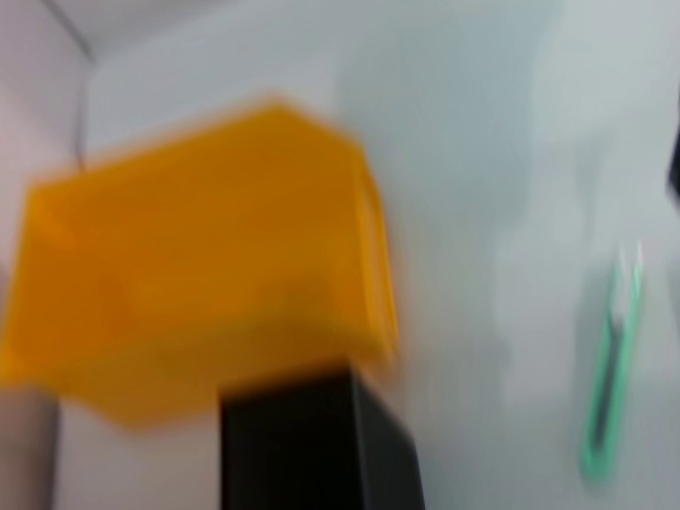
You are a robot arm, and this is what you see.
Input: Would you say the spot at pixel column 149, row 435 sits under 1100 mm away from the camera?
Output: Yes.
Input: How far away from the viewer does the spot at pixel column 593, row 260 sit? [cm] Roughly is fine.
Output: 52 cm or so.
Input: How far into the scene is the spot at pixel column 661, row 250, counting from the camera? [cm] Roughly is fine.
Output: Around 50 cm.
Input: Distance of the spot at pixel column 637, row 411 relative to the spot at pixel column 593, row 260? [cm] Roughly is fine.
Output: 11 cm or so.
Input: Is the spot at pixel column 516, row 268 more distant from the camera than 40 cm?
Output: Yes.
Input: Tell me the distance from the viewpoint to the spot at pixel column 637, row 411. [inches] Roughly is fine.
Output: It's 18 in away.
